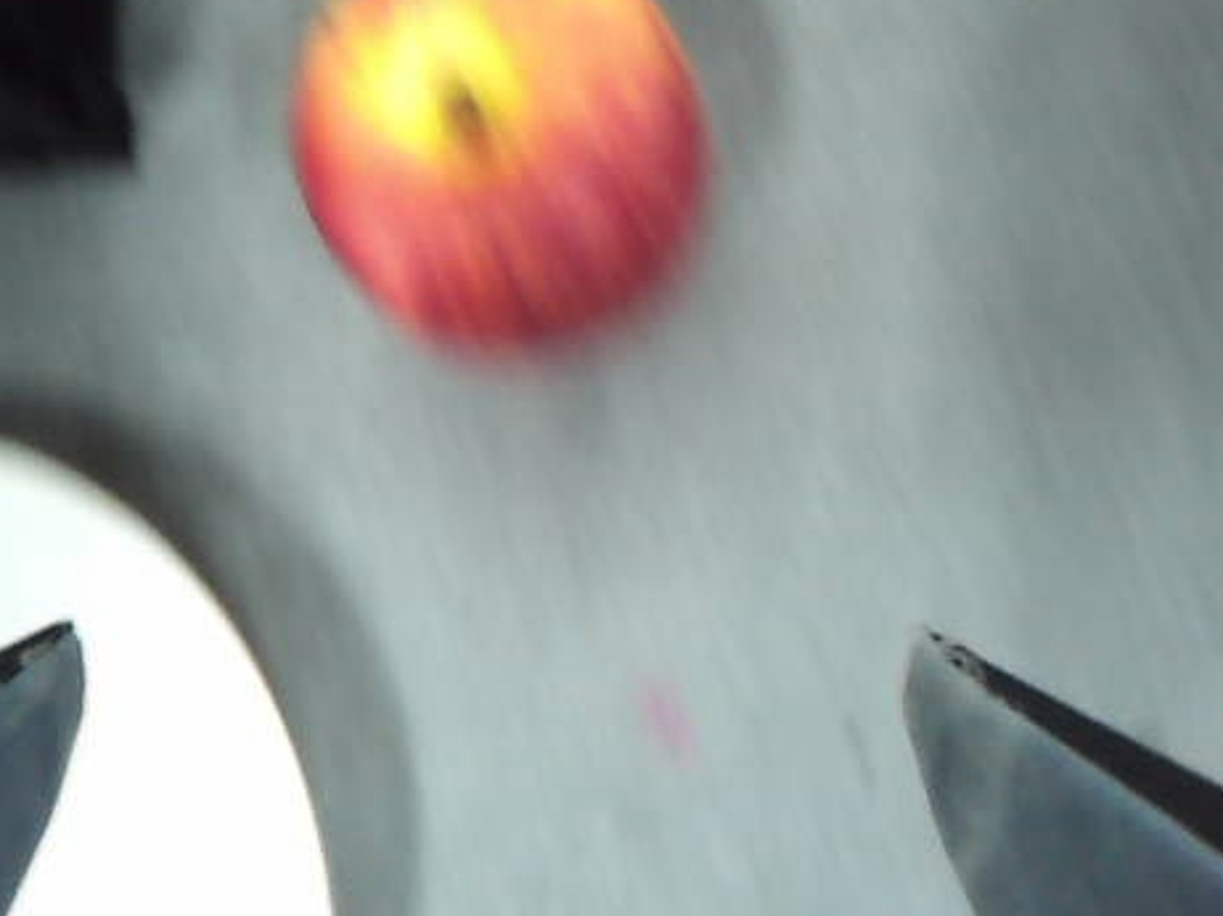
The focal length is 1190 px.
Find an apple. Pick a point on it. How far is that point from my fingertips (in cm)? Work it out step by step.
Where the fingertips would meet: at (520, 655), depth ≈ 13.4 cm
Apple: at (501, 120), depth ≈ 19.4 cm
Ahead = object depth - fingertip depth = 19.4 - 13.4 = 6.0 cm
Right of the fingertips ≈ -0.3 cm
Down from the fingertips ≈ -7.6 cm
Total distance = √(ahead² + right² + down²) = √(6.0² + (-0.3)² + (-7.6)²) = 9.7 cm
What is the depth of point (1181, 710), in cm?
22.3
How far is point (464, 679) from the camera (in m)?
0.249
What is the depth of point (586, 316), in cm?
20.4
